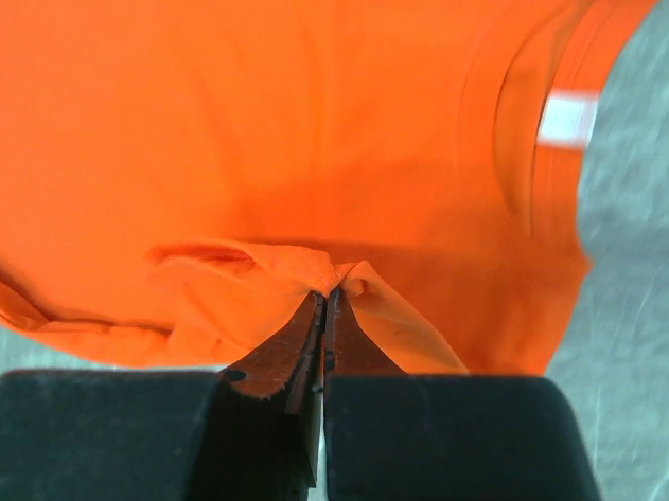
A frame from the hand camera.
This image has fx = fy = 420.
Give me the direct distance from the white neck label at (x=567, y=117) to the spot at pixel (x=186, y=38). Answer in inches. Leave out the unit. 9.0
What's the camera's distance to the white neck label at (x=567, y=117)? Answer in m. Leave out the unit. 0.235
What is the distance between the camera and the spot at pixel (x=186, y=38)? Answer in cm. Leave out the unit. 24.7
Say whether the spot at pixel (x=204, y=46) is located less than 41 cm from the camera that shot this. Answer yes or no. yes
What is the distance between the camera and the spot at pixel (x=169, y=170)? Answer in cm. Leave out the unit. 26.0
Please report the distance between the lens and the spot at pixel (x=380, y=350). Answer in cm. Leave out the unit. 9.2
